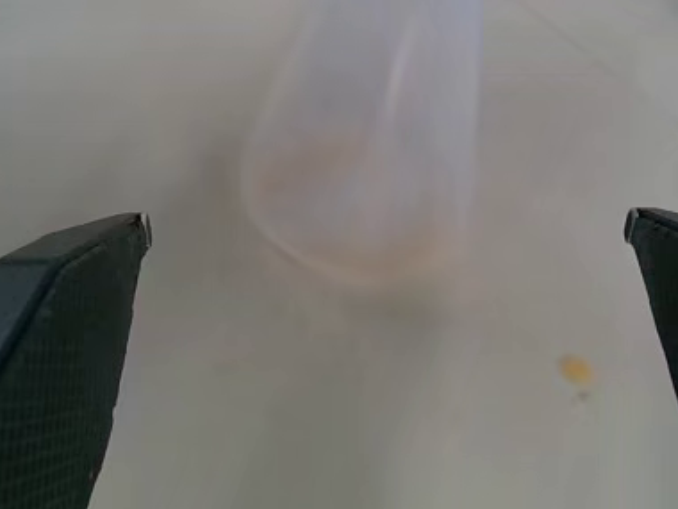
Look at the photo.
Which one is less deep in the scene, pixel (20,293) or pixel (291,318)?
pixel (20,293)
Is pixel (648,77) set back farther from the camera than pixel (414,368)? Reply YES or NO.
YES
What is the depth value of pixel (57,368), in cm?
7.2
